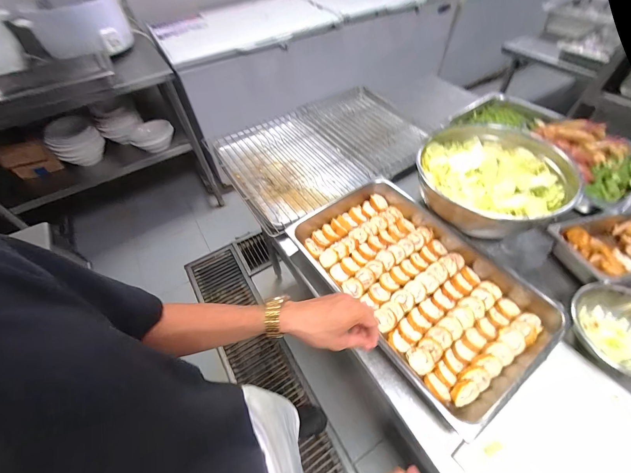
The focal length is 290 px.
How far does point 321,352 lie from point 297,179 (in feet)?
2.99

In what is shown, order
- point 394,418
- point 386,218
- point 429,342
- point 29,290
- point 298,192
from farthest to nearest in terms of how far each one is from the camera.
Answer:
point 394,418 > point 298,192 > point 386,218 > point 429,342 > point 29,290

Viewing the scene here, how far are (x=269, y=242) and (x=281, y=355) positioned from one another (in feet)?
2.62

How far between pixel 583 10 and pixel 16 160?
3453 millimetres

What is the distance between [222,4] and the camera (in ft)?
6.86

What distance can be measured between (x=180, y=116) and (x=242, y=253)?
3.072 feet

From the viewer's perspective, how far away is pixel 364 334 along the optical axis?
0.45m

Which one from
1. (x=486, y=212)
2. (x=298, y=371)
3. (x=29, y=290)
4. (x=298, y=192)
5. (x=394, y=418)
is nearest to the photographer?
(x=29, y=290)

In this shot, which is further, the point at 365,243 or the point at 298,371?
the point at 298,371

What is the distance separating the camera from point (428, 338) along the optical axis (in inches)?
21.77

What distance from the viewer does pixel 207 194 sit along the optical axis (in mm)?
2338

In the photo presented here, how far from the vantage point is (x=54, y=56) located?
1.60 metres

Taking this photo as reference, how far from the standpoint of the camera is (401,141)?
0.97 m

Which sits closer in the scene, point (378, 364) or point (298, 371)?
point (378, 364)

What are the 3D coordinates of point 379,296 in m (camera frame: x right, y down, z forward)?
(0.139, 0.131, 0.624)

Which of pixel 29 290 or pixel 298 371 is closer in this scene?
pixel 29 290

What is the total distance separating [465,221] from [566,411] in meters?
0.40

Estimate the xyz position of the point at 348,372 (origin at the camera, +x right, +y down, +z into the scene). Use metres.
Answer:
(0.155, 0.634, 1.329)

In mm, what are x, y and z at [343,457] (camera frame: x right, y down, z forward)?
(118, 906, 1170)

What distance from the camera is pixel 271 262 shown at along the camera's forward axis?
1785 mm

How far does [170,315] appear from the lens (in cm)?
38.8

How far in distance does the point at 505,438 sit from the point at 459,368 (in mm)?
126

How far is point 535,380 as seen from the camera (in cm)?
53.2
